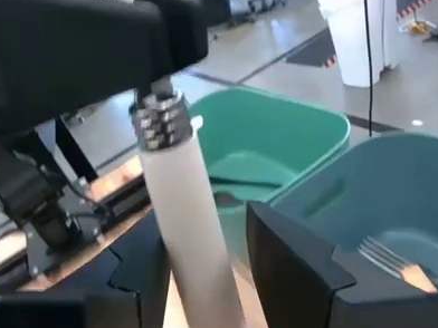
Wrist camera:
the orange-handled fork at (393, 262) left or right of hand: right
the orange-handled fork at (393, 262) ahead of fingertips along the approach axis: 8 in
